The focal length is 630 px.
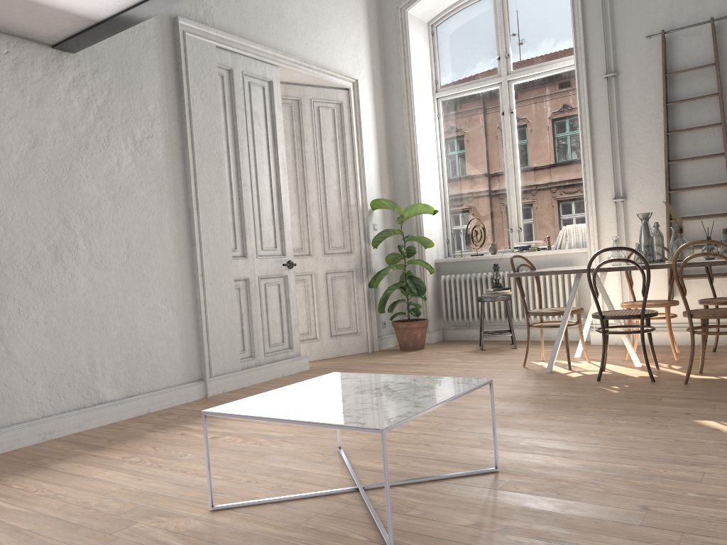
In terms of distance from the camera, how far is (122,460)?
10.7ft

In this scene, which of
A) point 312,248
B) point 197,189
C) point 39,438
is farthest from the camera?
point 312,248

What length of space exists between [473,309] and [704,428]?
153 inches

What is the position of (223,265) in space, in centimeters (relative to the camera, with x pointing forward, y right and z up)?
(510, -114, 10)

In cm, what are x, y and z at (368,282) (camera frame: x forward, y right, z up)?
(676, 6, -5)

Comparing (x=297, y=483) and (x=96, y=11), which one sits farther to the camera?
(x=96, y=11)

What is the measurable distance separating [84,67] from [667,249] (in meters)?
4.71

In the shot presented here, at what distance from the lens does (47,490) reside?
2862 millimetres

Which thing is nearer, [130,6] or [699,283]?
[130,6]

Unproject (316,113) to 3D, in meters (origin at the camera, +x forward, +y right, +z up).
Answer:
(6.50, -0.49, 1.70)

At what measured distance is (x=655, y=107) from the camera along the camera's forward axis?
18.6 feet

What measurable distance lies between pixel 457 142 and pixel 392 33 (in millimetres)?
1432

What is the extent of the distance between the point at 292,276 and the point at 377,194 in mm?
1710

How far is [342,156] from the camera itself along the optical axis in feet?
21.8

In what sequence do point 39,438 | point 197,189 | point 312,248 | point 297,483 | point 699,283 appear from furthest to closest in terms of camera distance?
1. point 312,248
2. point 699,283
3. point 197,189
4. point 39,438
5. point 297,483

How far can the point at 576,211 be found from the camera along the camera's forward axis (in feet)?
21.7

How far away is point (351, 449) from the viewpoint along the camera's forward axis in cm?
315

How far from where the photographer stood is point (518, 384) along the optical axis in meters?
4.43

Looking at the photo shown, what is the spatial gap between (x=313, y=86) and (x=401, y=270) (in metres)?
2.26

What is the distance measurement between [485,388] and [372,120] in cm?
371

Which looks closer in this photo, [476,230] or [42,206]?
[42,206]

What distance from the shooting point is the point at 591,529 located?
2046mm

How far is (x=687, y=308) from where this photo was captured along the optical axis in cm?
405
